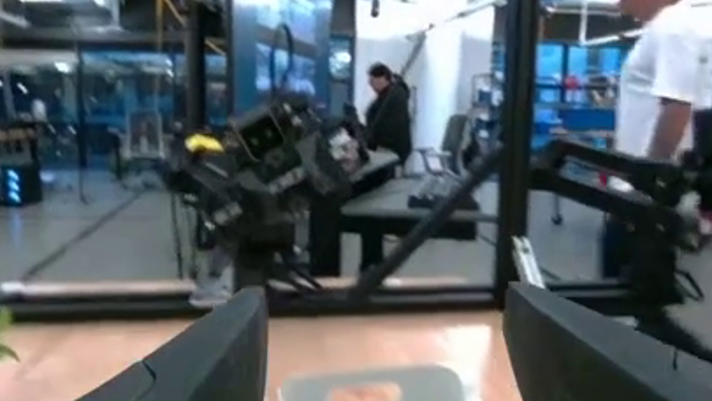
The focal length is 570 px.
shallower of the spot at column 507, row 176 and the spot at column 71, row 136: The spot at column 507, row 176
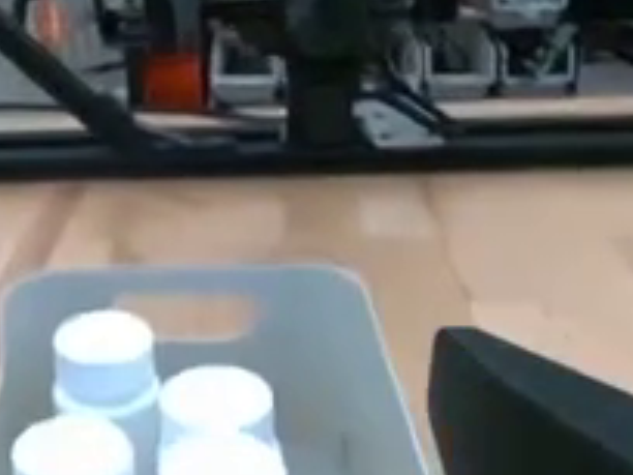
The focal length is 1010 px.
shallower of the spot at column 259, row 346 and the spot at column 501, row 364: The spot at column 501, row 364
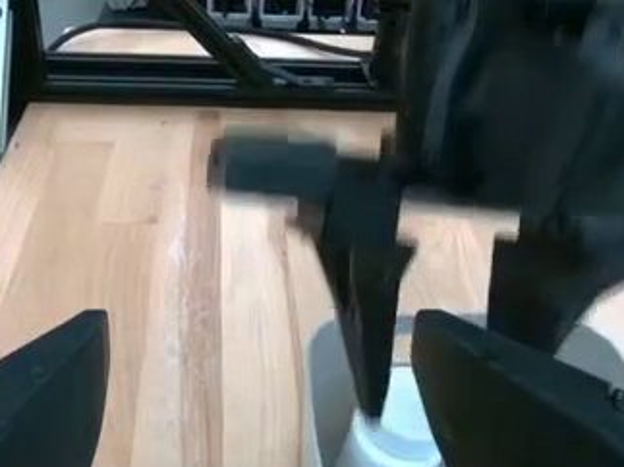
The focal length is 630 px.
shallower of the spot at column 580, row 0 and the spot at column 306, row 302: The spot at column 580, row 0
